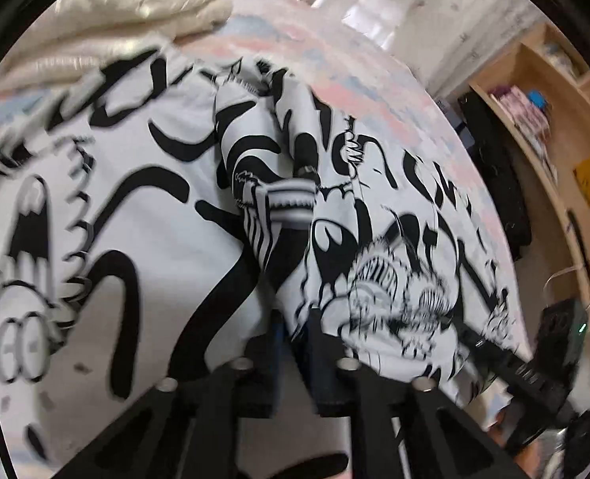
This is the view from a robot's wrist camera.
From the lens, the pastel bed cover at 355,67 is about forty centimetres away.
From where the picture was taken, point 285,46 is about thirty centimetres away.
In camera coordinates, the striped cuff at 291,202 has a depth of ten centimetres.
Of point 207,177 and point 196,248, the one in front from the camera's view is point 196,248.
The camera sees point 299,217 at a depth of ten centimetres.
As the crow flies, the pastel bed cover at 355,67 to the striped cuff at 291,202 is forty-eight centimetres.
